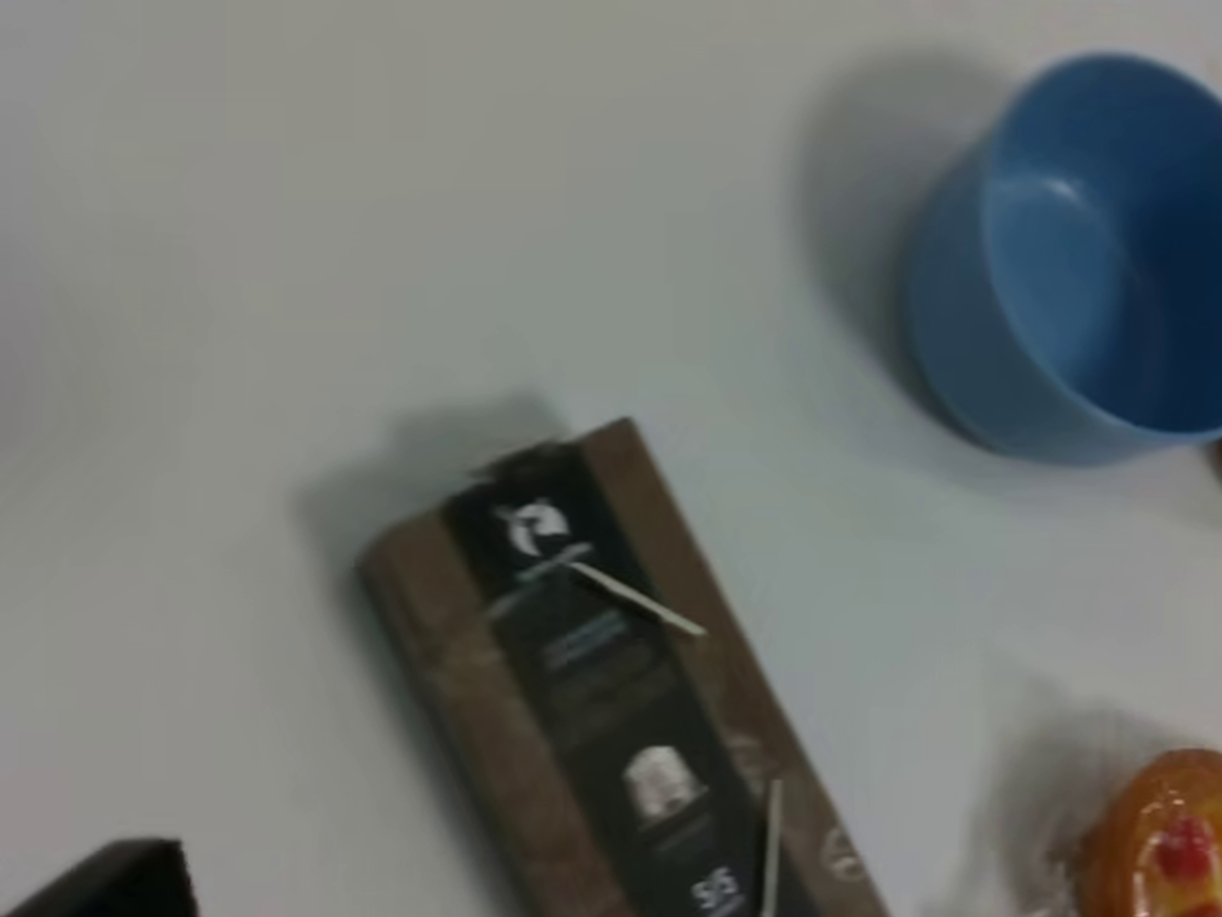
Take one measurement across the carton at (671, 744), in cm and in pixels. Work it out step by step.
True size ≈ 6.8 cm
Edge pixels: (492, 838), (771, 693)
Apparent size = √((771 - 492)² + (838 - 693)²) = 314 px
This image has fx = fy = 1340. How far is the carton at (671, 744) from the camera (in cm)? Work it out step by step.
Depth = focal length · true size / apparent size = 1340 · 6.8 / 314 = 29.0 cm
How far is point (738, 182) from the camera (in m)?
0.370
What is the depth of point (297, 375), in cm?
30.6
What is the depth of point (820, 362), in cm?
36.6
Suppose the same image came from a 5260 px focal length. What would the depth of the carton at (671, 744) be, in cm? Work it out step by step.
Depth = focal length · true size / apparent size = 5260 · 6.8 / 314 = 113.9 cm
